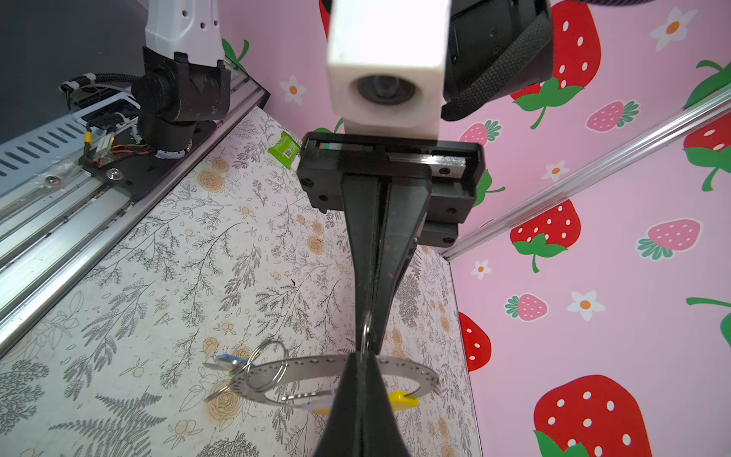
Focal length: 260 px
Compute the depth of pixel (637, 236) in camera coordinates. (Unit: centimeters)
roughly 54.8 centimeters
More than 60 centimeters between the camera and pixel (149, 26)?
nope
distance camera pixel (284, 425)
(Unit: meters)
roughly 0.317 meters
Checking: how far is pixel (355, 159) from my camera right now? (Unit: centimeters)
roughly 13.6 centimeters
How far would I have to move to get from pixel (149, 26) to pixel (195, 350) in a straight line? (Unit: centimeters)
roughly 33.9 centimeters
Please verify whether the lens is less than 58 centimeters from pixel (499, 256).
nope
